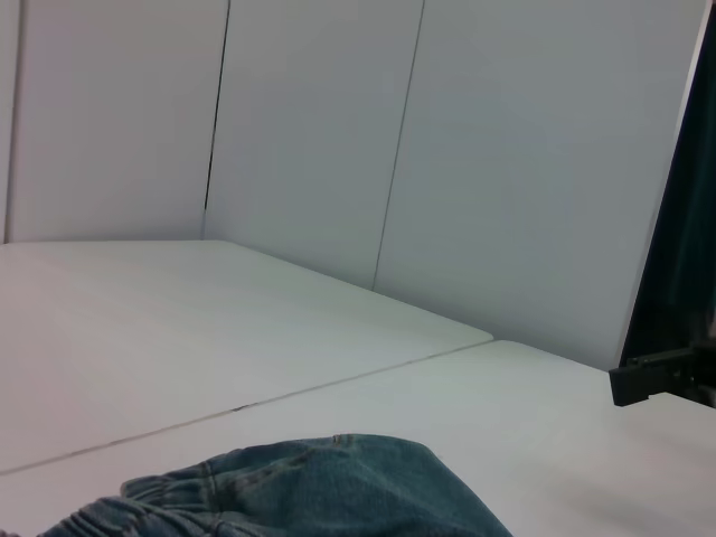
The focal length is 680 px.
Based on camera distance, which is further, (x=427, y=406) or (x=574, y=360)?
(x=574, y=360)

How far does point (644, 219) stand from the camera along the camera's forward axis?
32.68 inches

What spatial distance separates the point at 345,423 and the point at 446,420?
98 millimetres

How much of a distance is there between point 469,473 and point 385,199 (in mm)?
618

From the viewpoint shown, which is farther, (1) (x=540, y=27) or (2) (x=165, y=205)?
(2) (x=165, y=205)

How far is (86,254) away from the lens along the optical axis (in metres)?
0.99

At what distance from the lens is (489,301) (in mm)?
948

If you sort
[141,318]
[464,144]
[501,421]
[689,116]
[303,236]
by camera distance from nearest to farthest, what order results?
[501,421] → [141,318] → [689,116] → [464,144] → [303,236]

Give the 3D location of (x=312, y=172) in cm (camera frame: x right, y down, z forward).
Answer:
(-6.4, -16.6, 114.1)

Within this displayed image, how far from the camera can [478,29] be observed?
37.87 inches

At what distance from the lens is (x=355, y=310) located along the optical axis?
910mm

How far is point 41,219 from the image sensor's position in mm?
1002

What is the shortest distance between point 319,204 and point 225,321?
41.2 centimetres

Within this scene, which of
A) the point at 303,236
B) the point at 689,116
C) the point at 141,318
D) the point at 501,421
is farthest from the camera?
the point at 303,236

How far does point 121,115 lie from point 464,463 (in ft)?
2.65

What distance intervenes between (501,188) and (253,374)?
1.578 ft

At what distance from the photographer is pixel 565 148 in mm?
888

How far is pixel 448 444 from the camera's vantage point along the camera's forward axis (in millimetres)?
545

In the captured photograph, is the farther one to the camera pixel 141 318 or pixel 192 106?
pixel 192 106

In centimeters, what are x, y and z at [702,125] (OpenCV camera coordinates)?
(44.4, -18.5, 87.0)

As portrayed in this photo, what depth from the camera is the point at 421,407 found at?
2.006 ft

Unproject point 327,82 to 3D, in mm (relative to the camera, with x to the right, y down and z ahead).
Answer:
(-38, -311, 1117)

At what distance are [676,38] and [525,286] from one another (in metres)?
0.35
